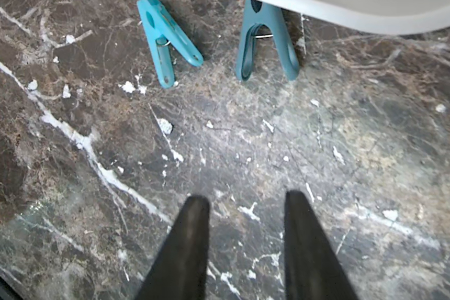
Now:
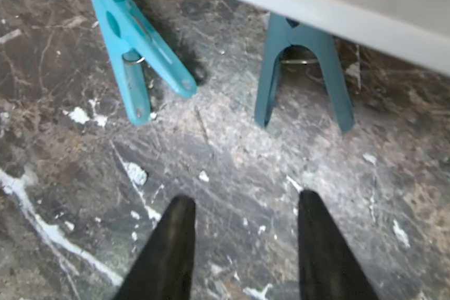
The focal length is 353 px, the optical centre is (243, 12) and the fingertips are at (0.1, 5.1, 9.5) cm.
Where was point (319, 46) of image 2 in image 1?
[275, 26]
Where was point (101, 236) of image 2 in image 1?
[142, 176]
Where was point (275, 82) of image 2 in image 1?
[251, 51]
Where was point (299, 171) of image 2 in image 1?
[270, 115]
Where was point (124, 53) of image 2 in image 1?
[157, 38]
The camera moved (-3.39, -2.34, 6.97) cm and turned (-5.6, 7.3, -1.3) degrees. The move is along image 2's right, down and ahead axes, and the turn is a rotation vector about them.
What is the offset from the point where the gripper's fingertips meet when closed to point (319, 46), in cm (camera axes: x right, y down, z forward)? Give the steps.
Same point in image 1: (275, 26)
Lens distortion: small
Without the rotation = (275, 26) rotated by (5.6, -7.3, 1.3) degrees = (230, -8)
Disparity in x = 230 - 319 = -89 px
Pixels from centre = 230 - 243 = -13 px
Depth = (focal length · move right - pixels from centre · move ahead) / disparity = (353 · (-3.39) - (-13) · 6.97) / (-89) = (-1196.67 - (-90.61)) / (-89) = -1106.06 / (-89) = 12.4 cm
Right of the camera = (x - centre x) · depth / focal length = (319 - 243) · 12.4 / 353 = 2.7 cm
Down from the camera = (y - centre y) · depth / focal length = (46 - 12) · 12.4 / 353 = 1.2 cm
Offset = (right, down, depth) - fingertips = (2.7, 1.2, 12.4) - (0.1, 5.1, 9.5) = (2.6, -3.9, 2.9) cm
Between the fingers? no
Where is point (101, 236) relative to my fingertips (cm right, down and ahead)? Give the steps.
Same point in image 1: (142, 176)
Lens distortion: small
Without the rotation = (142, 176) rotated by (5.6, -7.3, 1.3) degrees = (93, 139)
Disparity in y = 139 - 236 = -97 px
Pixels from centre = 139 - 12 = 127 px
Depth = (focal length · move down - pixels from centre · move ahead) / disparity = (353 · (-2.34) - 127 · 6.97) / (-97) = (-826.02 - 885.19) / (-97) = -1711.21 / (-97) = 17.6 cm
Right of the camera ≈ -7.1 cm
Down from the camera ≈ 10.5 cm
Offset = (right, down, depth) - fingertips = (-7.1, 10.5, 17.6) - (0.1, 5.1, 9.5) = (-7.2, 5.4, 8.1) cm
Between the fingers? no
